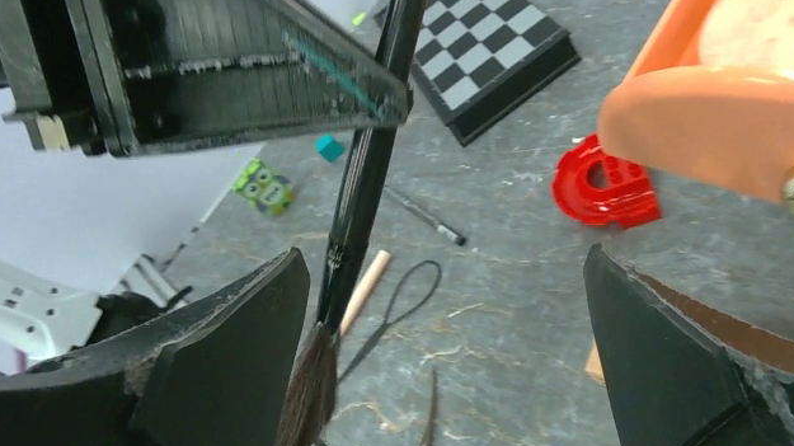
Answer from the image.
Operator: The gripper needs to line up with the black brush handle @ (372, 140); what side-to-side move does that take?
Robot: 2.4 cm to the left
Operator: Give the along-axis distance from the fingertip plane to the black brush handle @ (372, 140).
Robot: 4.9 cm
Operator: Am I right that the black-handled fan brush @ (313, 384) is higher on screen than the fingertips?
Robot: no
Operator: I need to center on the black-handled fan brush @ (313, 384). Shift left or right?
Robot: left
